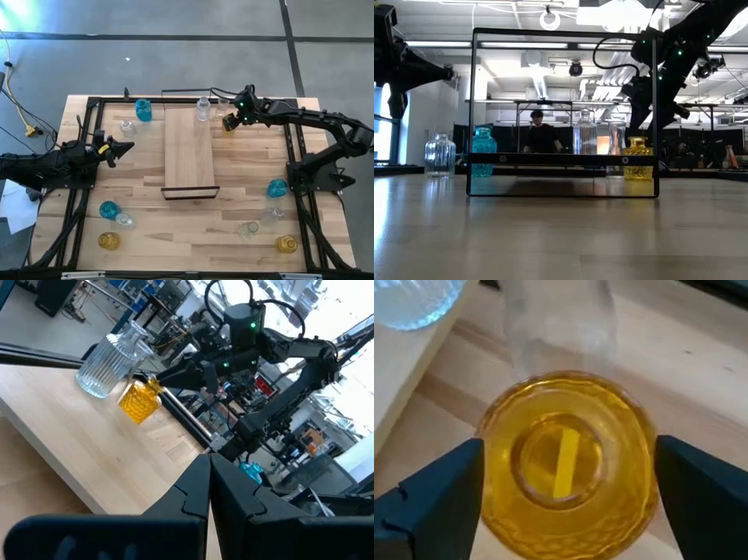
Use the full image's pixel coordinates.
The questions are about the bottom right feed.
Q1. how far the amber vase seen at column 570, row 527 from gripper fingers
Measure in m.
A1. About 0.021 m.

